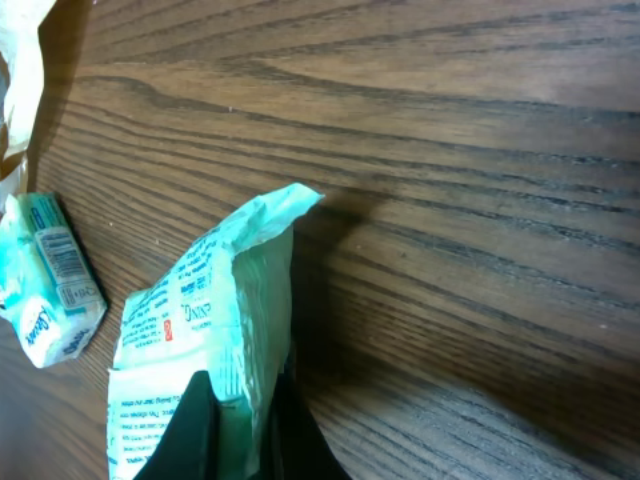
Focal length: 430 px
claw tip to the barcode at (56, 242) distance	153 mm.
the wipes pack at (51, 295) offset left or right	93 mm to the left.
